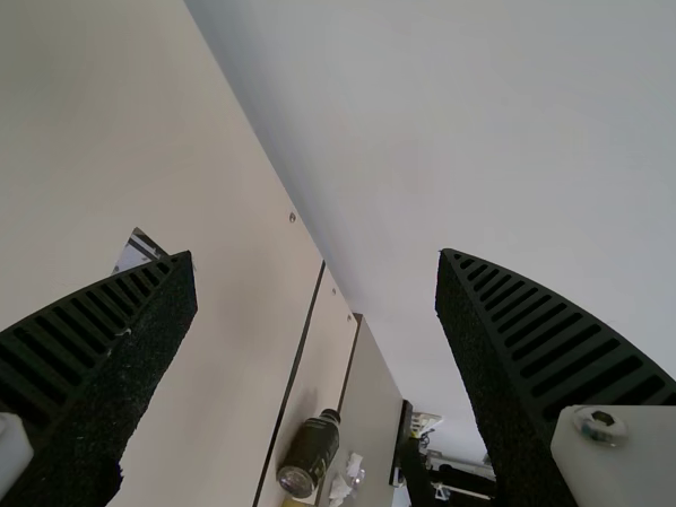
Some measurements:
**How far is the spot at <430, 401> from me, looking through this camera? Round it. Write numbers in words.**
One hundred forty-eight centimetres.

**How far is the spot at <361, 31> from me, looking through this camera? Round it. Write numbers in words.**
Forty-four centimetres.

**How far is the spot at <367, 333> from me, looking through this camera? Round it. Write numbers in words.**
One hundred eleven centimetres.

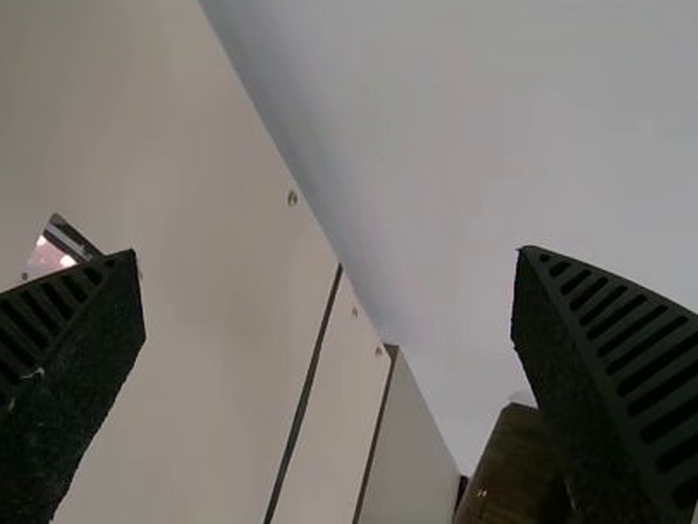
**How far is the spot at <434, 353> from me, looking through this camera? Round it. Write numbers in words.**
One hundred four centimetres.

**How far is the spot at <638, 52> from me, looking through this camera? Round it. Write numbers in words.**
Forty-nine centimetres.

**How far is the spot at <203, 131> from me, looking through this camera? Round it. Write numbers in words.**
Fifty-one centimetres.

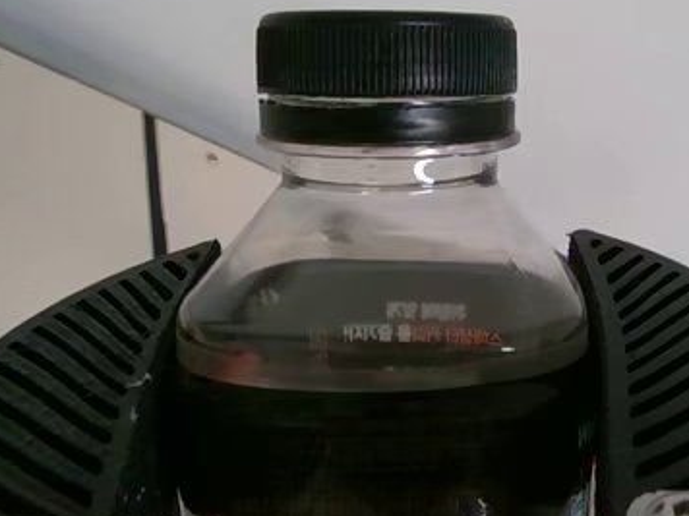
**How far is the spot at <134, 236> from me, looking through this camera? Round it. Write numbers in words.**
Seventy-one centimetres.

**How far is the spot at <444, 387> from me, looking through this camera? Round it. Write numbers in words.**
Nine centimetres.

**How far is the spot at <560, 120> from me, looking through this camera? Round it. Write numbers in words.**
Eighty-seven centimetres.

